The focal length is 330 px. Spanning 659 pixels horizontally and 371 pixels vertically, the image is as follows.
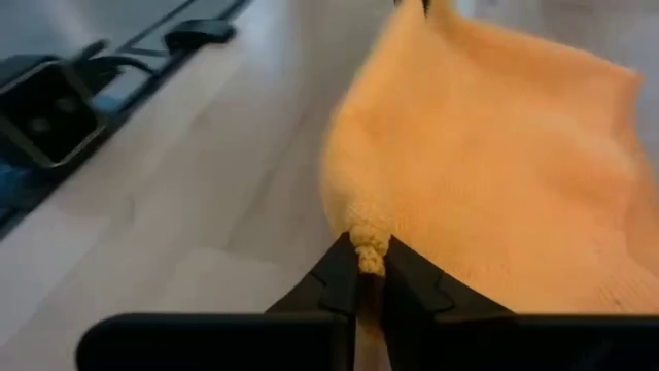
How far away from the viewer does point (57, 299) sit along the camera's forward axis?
139 mm

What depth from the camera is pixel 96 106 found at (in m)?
0.19

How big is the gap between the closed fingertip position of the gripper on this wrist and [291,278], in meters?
0.05

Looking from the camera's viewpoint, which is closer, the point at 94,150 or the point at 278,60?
the point at 94,150

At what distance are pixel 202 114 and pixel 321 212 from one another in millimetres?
115

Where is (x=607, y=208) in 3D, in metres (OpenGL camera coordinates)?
(0.120, -0.009, -0.143)

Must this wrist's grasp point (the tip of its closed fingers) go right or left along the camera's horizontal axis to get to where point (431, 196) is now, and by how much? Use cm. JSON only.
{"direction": "right", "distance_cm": 3.3}

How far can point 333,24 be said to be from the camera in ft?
0.99

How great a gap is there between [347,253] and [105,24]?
1.238 feet

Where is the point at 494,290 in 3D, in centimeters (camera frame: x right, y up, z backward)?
(5.9, -3.7, -12.0)

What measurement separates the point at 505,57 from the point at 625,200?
0.10 m

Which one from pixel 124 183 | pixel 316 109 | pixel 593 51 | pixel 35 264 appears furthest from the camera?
pixel 593 51

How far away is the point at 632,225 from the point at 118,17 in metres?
0.44

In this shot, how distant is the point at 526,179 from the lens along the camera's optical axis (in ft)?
0.50

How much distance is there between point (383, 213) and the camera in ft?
0.33

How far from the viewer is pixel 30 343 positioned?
12.7 cm

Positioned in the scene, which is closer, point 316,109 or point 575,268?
point 575,268

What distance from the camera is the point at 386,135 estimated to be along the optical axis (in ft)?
0.49

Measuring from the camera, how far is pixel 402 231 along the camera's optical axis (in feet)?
0.44

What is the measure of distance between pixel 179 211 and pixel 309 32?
0.665 feet

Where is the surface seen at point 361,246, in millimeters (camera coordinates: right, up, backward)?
(8, -16, -90)

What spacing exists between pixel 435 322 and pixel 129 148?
205 millimetres

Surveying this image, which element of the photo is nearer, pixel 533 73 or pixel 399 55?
pixel 399 55

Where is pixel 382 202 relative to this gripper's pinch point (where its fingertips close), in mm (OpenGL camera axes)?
(5, 14, 5)

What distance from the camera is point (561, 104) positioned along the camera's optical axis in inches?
7.35

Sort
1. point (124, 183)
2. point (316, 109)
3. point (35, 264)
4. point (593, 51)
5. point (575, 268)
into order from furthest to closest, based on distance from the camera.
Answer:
point (593, 51)
point (316, 109)
point (124, 183)
point (35, 264)
point (575, 268)

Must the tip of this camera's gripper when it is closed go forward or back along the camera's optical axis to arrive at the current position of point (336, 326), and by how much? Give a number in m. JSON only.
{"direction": "back", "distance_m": 0.074}
